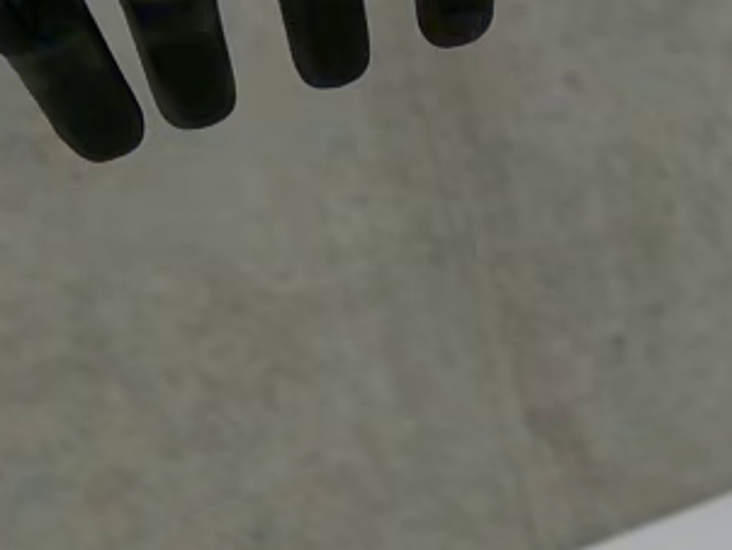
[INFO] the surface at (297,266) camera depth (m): 0.681
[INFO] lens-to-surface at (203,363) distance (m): 0.672
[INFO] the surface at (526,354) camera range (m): 0.712
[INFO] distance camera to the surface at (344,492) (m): 0.693
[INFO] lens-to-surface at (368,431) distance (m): 0.694
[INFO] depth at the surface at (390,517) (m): 0.700
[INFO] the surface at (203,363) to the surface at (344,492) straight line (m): 0.138
